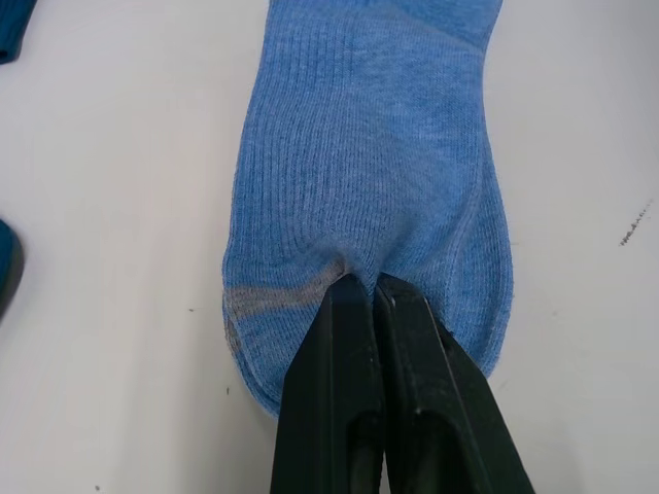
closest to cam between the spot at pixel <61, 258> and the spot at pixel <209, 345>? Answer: the spot at pixel <209, 345>
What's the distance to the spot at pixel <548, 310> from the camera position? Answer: 0.116 meters
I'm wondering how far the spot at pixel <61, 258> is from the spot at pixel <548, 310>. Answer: 0.164 meters
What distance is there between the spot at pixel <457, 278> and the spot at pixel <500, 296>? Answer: 0.012 meters
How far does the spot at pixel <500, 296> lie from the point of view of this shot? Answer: 0.103 meters
